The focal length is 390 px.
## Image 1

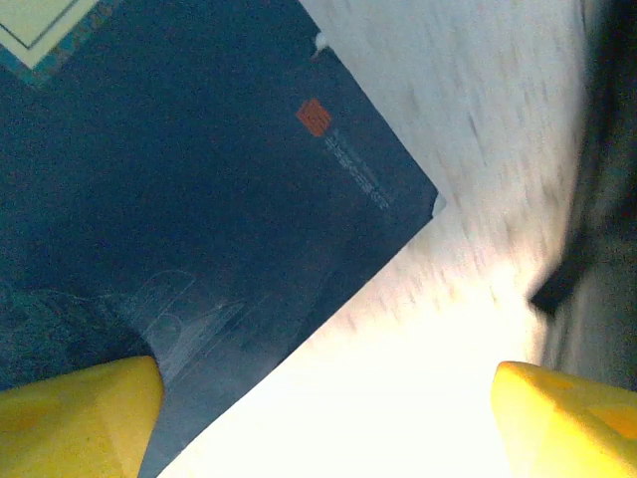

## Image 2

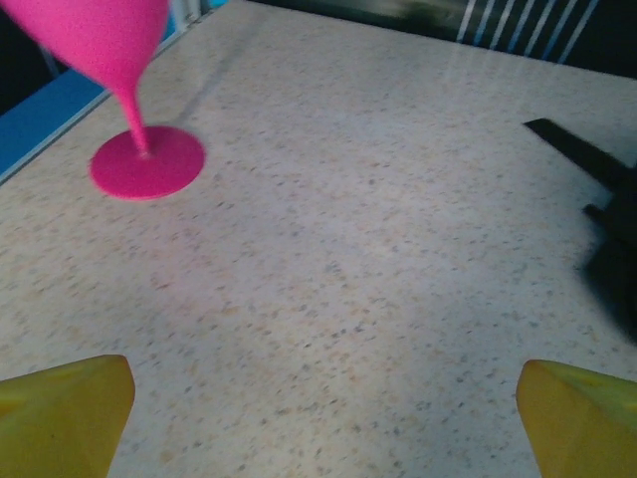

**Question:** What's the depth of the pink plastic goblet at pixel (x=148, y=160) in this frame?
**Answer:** About 25.8 cm

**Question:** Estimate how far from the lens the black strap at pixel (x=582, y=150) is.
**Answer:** About 30.5 cm

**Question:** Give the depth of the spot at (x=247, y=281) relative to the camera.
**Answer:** About 21.0 cm

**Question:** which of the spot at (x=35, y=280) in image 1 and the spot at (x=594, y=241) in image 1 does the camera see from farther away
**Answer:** The spot at (x=594, y=241) in image 1

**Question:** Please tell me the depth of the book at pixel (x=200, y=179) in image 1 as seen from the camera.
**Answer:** About 9.1 cm

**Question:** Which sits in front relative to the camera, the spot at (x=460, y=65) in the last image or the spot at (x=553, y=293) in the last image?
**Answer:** The spot at (x=553, y=293) in the last image

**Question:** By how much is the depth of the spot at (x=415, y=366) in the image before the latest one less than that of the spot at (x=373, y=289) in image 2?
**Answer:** 8.3 cm

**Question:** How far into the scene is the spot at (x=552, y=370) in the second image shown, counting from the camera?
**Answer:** About 8.2 cm

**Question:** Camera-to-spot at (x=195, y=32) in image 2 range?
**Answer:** About 39.0 cm

